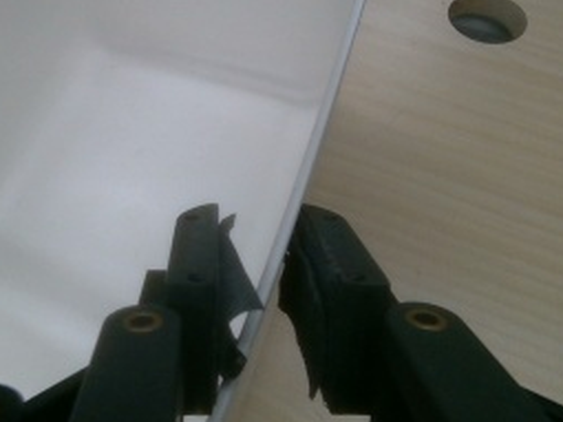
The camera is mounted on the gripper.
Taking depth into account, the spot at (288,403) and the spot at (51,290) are 12.9 centimetres apart.
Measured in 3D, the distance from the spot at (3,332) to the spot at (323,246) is 20.4 centimetres.
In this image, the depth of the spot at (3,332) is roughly 22.0 centimetres.
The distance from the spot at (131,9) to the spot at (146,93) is 5.0 centimetres.
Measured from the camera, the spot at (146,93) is 29.2 centimetres away.
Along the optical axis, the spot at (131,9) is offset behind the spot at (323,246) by 19.4 centimetres.
